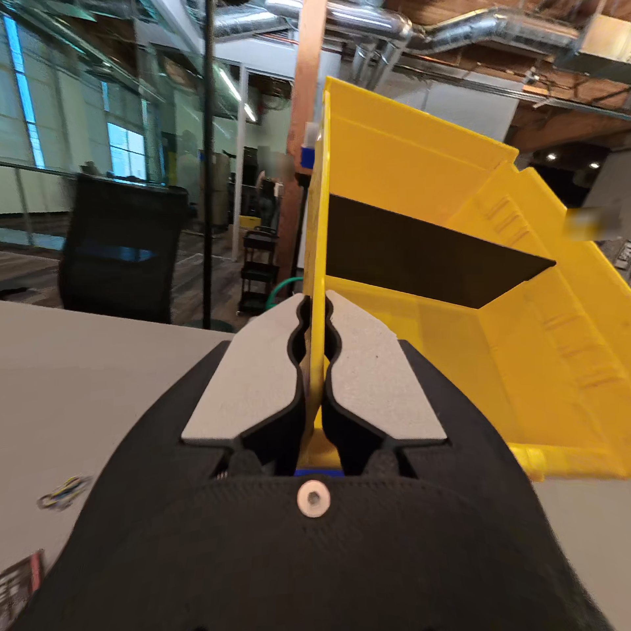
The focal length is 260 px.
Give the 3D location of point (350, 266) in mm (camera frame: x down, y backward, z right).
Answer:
(-42, -226, 30)

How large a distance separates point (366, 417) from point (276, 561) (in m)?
0.034

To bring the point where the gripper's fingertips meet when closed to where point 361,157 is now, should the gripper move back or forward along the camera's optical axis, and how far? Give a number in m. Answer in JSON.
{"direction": "forward", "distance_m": 0.128}

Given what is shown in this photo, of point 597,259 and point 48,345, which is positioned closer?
point 597,259

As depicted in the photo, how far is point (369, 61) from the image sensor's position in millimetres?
2793

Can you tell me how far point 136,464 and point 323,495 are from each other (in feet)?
0.136

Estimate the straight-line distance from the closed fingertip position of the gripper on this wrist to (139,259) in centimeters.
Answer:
94.5

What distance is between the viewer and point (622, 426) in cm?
15.7

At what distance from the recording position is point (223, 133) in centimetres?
494.7

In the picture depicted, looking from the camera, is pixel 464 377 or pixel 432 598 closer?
pixel 432 598

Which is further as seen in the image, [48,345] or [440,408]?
[48,345]

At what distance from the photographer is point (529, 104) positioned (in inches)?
180.21

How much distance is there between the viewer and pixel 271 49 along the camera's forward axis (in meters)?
3.093

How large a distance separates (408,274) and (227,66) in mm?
4842

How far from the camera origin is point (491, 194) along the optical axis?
27.8cm

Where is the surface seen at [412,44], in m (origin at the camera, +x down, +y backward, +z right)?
(-2.834, -2.773, 1.020)

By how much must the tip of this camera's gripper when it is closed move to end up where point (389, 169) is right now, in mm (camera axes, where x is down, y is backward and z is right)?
(-144, -137, 78)

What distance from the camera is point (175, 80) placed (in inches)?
168.11

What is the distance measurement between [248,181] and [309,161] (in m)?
3.650

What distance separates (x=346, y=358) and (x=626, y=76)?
179.16 inches

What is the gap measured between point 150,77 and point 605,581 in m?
5.570

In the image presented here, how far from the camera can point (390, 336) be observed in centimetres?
9.5

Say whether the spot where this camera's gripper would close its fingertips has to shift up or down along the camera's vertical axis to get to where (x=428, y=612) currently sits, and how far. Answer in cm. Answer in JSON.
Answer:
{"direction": "down", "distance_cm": 5.2}

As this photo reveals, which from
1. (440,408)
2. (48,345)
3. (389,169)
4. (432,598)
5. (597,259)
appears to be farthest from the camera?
(48,345)

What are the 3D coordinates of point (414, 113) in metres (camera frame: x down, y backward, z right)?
(-0.186, -0.243, 0.091)

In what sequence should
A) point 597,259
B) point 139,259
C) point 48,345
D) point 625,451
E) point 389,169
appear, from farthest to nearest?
point 139,259 > point 48,345 > point 389,169 > point 597,259 > point 625,451

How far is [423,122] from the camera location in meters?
0.248
